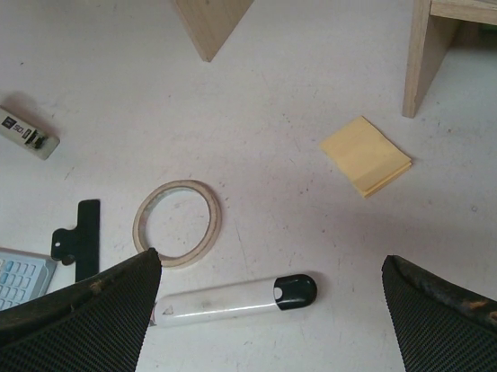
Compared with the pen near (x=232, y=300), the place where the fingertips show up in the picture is higher.
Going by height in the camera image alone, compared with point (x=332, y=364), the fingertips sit higher.
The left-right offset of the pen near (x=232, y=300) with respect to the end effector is 35 millimeters to the left.
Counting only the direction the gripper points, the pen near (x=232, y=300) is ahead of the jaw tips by 57 millimeters.
